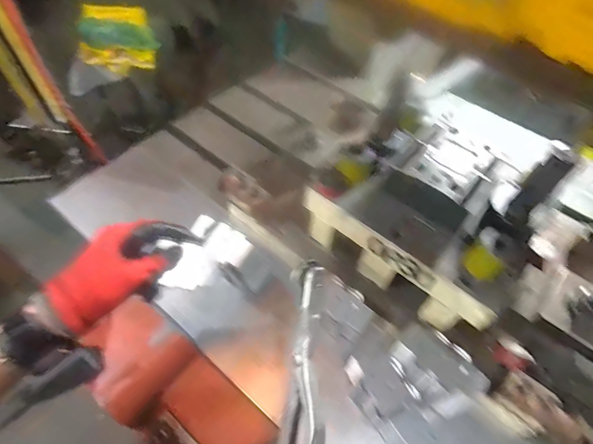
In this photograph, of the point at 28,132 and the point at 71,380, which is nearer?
the point at 71,380

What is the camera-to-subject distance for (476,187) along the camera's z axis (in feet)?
1.553

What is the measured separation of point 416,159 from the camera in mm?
497

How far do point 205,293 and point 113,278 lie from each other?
242mm

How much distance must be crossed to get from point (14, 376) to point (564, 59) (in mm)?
447

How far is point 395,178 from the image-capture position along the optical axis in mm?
611

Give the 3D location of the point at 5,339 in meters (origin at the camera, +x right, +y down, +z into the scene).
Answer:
(-0.255, 0.103, 0.311)

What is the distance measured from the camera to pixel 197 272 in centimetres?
49.9

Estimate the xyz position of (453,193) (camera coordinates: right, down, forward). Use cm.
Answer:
(19.9, -3.6, 46.3)

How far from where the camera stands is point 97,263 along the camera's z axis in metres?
0.344

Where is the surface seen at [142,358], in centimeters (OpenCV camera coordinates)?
(-20.7, 18.4, 47.9)

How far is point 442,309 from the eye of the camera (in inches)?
18.98

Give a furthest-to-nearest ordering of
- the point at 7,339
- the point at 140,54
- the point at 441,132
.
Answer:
the point at 140,54
the point at 441,132
the point at 7,339

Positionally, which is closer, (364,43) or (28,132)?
(364,43)

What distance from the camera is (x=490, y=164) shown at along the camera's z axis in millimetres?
496

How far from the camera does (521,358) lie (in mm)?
476

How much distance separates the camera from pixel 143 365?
1.566ft

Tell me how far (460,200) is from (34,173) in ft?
6.857

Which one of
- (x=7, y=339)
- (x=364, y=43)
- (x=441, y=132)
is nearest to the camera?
(x=7, y=339)

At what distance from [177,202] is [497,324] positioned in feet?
1.898

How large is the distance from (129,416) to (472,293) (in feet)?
1.515

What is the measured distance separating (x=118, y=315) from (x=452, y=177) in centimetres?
48.3

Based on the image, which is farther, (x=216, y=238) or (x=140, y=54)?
(x=140, y=54)
